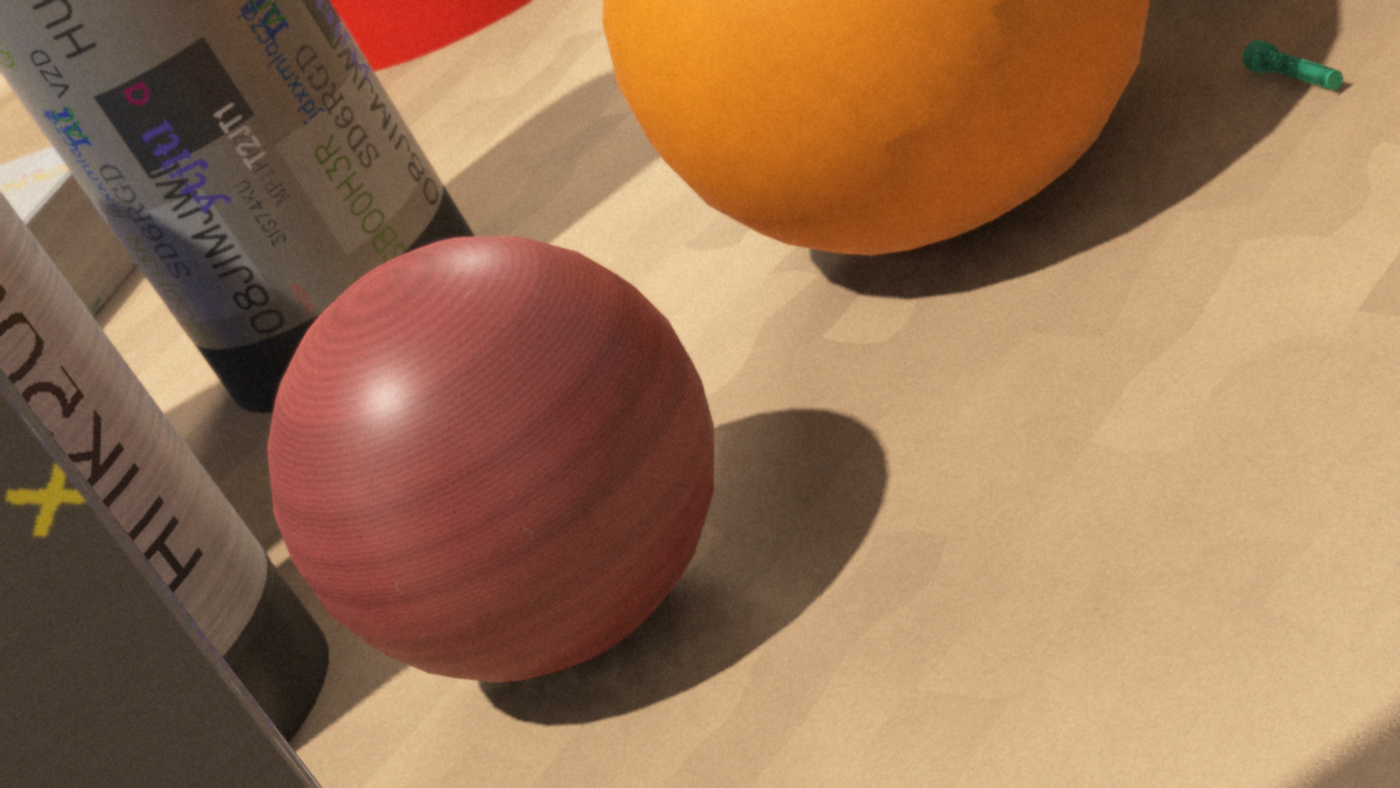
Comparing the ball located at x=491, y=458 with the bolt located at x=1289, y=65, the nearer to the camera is the ball.
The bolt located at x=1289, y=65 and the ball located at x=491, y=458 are 5.5 inches apart.
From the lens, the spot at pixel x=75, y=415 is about 11.6 inches away.
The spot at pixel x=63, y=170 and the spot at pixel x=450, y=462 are 10.4 inches apart.
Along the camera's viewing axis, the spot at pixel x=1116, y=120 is 13.7 inches out.
